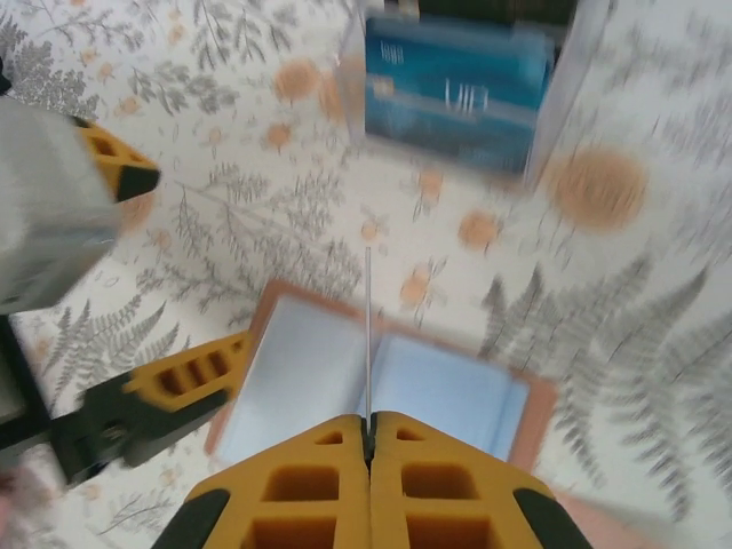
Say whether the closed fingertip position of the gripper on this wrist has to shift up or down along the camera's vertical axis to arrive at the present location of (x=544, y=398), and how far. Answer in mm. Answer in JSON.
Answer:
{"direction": "down", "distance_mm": 22}

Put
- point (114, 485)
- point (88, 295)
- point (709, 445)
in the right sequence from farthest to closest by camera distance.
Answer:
point (88, 295) > point (114, 485) > point (709, 445)

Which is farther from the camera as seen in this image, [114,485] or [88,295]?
[88,295]

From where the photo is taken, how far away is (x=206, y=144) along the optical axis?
0.30m

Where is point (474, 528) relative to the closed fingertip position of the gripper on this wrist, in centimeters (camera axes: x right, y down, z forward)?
(1.3, -0.1, -3.5)

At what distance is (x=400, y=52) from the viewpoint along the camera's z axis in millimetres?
208

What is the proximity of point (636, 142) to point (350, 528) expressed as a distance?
22.0cm

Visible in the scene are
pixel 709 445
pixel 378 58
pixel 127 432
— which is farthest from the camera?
pixel 378 58

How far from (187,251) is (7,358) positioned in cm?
14.4

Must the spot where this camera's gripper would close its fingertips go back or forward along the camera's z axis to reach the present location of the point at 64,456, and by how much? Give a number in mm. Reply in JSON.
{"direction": "forward", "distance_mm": 56}

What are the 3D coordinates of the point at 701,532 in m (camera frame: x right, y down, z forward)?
(0.129, 0.100, 0.173)

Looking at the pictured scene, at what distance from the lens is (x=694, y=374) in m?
0.18

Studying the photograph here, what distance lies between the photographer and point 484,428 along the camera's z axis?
0.21 m

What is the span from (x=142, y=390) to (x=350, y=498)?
117 millimetres

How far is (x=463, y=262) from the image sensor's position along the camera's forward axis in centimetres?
22.5

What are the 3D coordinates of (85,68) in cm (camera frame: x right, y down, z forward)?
(-22.8, -16.6, 36.1)

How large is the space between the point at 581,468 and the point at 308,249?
17.1 centimetres

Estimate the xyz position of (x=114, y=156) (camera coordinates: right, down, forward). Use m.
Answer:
(-0.117, -0.055, 0.208)

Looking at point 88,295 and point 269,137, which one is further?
point 88,295

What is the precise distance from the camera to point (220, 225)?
0.28 m

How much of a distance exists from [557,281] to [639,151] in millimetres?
71

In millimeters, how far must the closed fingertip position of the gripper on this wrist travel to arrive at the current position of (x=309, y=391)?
140

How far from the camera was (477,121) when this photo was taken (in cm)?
20.5

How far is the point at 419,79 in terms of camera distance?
0.21 m

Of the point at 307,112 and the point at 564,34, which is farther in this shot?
the point at 307,112

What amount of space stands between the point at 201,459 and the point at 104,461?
108 mm

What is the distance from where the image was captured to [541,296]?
0.21 metres
